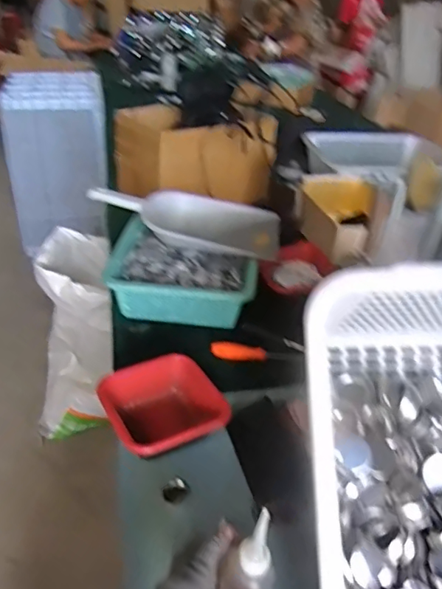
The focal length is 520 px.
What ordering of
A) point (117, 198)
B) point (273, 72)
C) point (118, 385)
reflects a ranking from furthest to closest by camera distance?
point (273, 72)
point (117, 198)
point (118, 385)

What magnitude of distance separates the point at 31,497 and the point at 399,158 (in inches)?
58.27

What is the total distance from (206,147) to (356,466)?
0.92 m

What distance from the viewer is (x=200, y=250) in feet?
3.39

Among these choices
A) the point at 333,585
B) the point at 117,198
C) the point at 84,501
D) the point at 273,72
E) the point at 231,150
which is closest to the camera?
the point at 333,585

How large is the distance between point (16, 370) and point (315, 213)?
1107mm

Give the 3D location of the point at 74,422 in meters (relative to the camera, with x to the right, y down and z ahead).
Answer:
(-0.434, 0.380, 1.534)

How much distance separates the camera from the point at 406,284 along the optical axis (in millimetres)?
473

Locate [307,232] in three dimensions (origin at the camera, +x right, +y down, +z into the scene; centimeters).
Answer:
(20.8, -15.1, 124.9)

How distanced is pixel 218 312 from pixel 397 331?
42.2 centimetres

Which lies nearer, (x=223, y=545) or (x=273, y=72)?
(x=223, y=545)

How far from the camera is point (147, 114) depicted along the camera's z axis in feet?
4.48

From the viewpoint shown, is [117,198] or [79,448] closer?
[117,198]

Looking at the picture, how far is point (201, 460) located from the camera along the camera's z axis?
2.309 ft

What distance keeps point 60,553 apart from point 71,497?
137 millimetres

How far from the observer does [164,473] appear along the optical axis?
0.69 metres

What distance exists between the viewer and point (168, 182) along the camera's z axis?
1.27 metres

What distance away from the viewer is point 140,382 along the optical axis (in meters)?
0.77

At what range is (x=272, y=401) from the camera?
2.583 feet

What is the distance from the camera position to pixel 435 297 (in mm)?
491

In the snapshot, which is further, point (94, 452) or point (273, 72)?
point (273, 72)

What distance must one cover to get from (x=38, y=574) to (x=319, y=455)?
1.14 m
